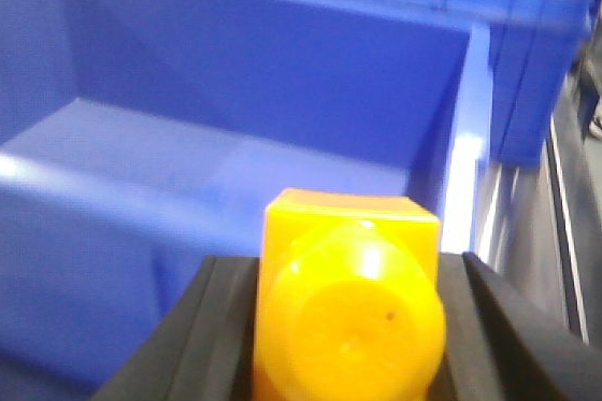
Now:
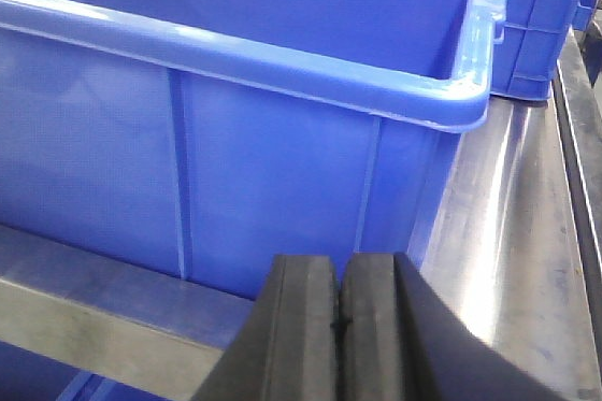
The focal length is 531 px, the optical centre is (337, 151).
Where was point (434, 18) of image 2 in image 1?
[425, 93]
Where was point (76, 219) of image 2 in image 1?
[65, 346]
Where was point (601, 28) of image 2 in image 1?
[593, 72]
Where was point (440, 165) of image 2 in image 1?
hidden
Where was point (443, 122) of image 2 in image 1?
hidden
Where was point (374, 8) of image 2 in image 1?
[365, 83]
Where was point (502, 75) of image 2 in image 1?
[494, 139]
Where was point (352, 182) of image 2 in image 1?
hidden
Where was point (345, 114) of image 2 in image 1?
hidden
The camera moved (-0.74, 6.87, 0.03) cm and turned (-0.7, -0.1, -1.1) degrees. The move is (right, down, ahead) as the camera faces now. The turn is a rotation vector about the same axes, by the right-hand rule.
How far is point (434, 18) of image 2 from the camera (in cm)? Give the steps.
Match in image 1: (425, 93)
Lens distortion: small
Corrected for the turn = (425, 93) rotated by (0.7, 0.1, 1.1) degrees = (427, 88)
Parallax in y = 88 − 18 = 70 px
Pixels from centre = 88 − 151 = -63 px
Depth = (focal length × move down − pixels from centre × move ahead) / parallax = (531 × 6.87 − (-63) × 0.03) / 70 = (3647.97 − (-1.89)) / 70 = 3649.86 / 70 = 52.1 cm
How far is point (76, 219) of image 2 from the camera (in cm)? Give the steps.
Match in image 1: (65, 346)
Lens distortion: small
Corrected for the turn = (65, 346) rotated by (0.7, 0.1, 1.1) degrees = (64, 333)
Parallax in y = 333 − 219 = 114 px
Pixels from centre = 333 − 151 = 182 px
Depth = (focal length × move down − pixels from centre × move ahead) / parallax = (531 × 6.87 − 182 × 0.03) / 114 = (3647.97 − 5.46) / 114 = 3642.51 / 114 = 32.0 cm
